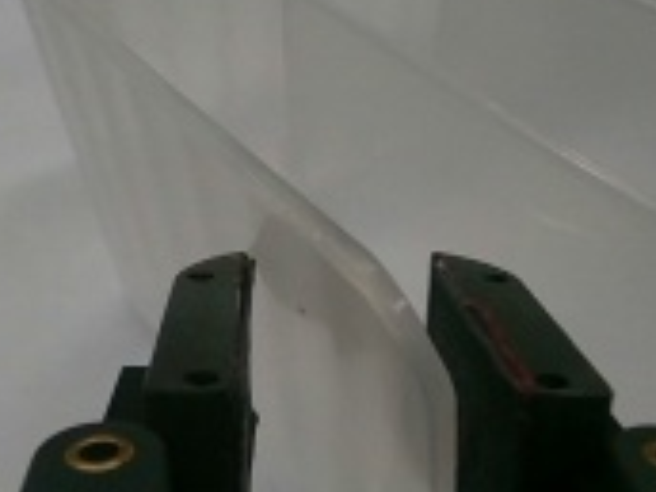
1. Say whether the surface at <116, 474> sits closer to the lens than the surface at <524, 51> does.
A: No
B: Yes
B
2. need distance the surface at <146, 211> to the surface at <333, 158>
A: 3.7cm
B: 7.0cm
B
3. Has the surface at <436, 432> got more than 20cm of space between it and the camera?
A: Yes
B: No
B
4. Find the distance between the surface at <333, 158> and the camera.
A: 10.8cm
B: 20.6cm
B
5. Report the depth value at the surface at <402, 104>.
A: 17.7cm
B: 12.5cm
A
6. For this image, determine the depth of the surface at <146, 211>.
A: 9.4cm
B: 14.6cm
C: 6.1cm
B
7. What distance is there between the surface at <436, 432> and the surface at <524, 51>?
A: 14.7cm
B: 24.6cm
A
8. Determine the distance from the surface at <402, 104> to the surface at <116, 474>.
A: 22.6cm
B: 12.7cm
B
